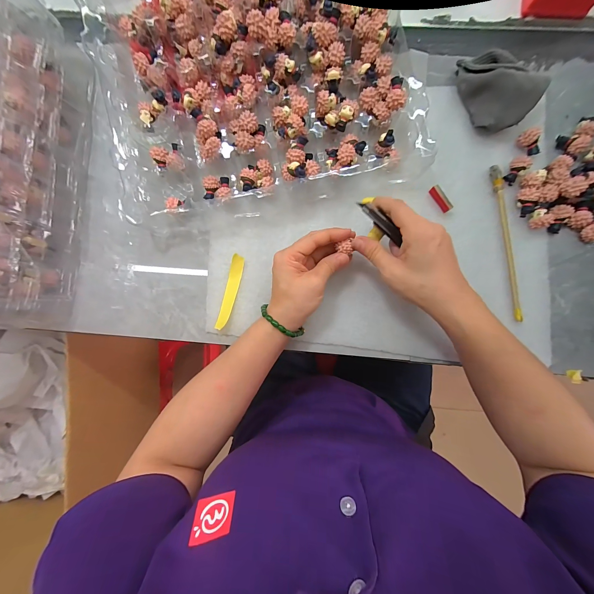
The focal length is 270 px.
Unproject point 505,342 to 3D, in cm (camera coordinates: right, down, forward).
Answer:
(18.9, 4.1, 24.2)

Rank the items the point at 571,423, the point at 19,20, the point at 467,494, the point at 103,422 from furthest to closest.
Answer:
the point at 103,422 → the point at 19,20 → the point at 571,423 → the point at 467,494

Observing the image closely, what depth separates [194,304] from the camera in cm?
33.7

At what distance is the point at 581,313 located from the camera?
32.1 centimetres

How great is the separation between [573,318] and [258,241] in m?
0.39

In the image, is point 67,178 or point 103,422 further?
point 103,422

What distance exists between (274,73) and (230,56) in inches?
2.11

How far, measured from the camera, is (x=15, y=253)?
26.7 cm

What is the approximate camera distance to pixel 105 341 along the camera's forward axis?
425 millimetres

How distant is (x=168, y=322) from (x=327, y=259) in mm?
214

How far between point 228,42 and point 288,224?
209 mm

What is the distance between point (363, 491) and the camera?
200mm

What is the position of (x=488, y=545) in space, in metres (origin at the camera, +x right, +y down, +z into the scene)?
(0.127, 0.165, 0.177)

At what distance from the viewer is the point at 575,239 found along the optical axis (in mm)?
320

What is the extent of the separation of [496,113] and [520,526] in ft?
1.30

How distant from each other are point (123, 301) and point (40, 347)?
0.33 metres

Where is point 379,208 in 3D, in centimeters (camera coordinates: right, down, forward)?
(8.2, -8.9, 26.6)

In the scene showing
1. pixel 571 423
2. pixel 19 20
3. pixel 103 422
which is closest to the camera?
pixel 571 423

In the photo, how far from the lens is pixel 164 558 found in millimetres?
164

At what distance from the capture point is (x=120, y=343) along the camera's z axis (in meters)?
0.44

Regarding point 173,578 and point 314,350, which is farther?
point 314,350

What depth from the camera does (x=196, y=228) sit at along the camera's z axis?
13.36 inches

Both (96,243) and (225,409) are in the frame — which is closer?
(225,409)
